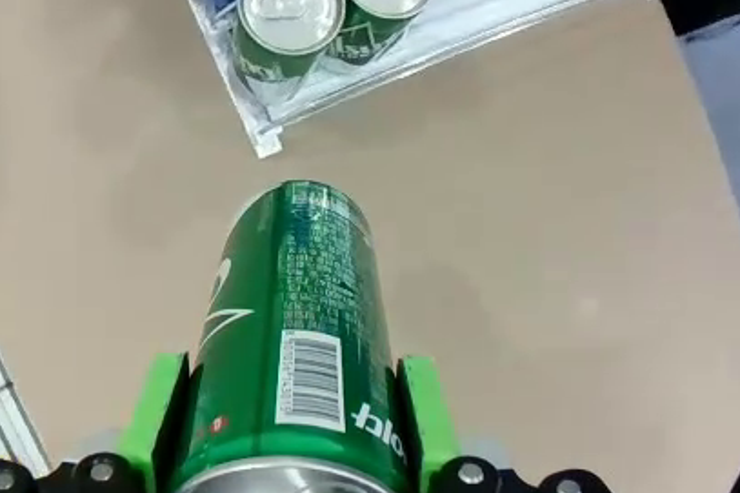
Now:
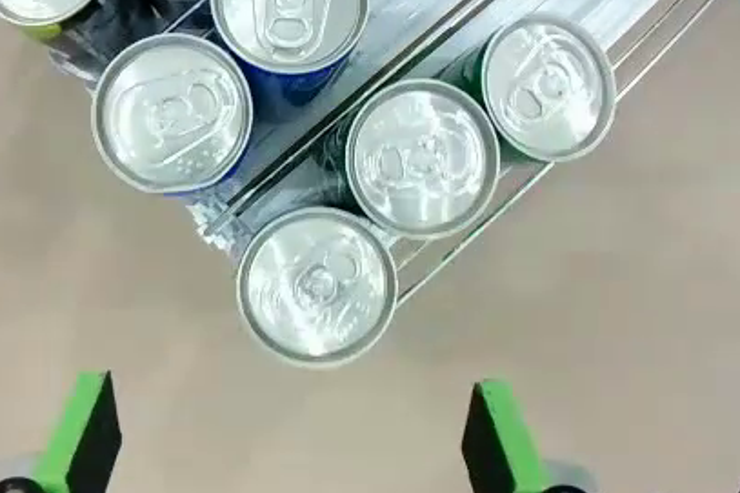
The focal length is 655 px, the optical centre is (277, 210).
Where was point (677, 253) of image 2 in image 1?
[565, 187]
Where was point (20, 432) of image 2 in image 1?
[3, 160]
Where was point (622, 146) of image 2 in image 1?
[536, 89]
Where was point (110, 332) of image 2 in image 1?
[107, 96]
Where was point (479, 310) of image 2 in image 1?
[394, 168]
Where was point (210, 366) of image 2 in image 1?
[174, 145]
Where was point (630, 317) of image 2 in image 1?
[515, 222]
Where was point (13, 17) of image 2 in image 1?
out of view
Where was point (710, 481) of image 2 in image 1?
[565, 408]
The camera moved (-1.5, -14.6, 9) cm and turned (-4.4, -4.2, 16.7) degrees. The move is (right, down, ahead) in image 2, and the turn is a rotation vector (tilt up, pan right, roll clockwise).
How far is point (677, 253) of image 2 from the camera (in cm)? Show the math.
Same point in image 1: (565, 187)
Lens distortion: too large to triangulate
Estimated depth ≈ 35.3 cm
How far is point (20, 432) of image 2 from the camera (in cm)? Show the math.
Same point in image 1: (3, 160)
Lens distortion: too large to triangulate
Estimated depth ≈ 34.9 cm
